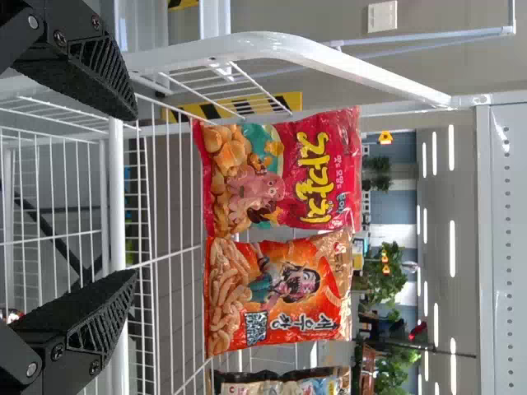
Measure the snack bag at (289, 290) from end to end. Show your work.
True span ≈ 20.1 cm
Opposite edges: (204, 296), (350, 287)
Span in the image = sqrt((350 - 204)^2 + (296 - 287)^2) = 146 px
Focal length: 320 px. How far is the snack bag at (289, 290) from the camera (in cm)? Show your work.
Distance from the camera = focal length * true span / span in the image = 320 * 20.1 / 146 = 44.1 cm
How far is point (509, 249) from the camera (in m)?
0.397
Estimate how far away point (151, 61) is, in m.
0.263
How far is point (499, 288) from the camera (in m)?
0.400
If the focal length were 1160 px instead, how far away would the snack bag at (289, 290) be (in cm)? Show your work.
Distance from the camera = focal length * true span / span in the image = 1160 * 20.1 / 146 = 159.7 cm
